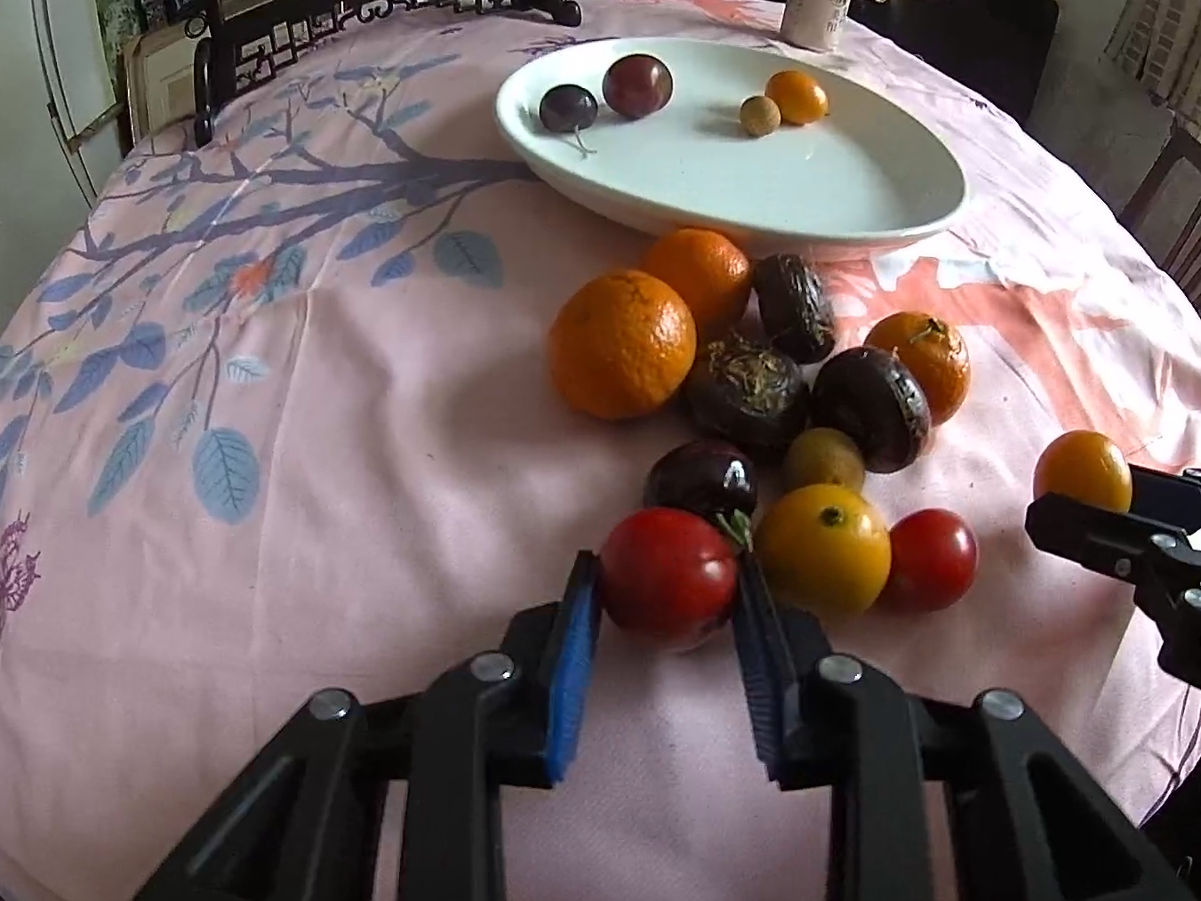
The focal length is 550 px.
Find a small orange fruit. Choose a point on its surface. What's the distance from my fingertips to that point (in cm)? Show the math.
Where the fingertips would meet: at (662, 568), depth ≈ 13.1 cm
Small orange fruit: at (620, 341), depth ≈ 14.8 cm
Forward = object depth - fingertip depth = 14.8 - 13.1 = 1.7 cm
Right of the fingertips ≈ -1.1 cm
Down from the fingertips ≈ -5.8 cm
Distance = √(forward² + right² + down²) = √(1.7² + (-1.1)² + (-5.8)²) = 6.1 cm
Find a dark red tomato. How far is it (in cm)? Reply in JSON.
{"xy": [665, 566], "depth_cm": 10.5}
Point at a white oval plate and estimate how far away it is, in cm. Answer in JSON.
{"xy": [863, 180], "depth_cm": 27.3}
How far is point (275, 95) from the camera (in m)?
0.328
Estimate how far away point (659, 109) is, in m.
0.280
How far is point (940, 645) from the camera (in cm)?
13.6
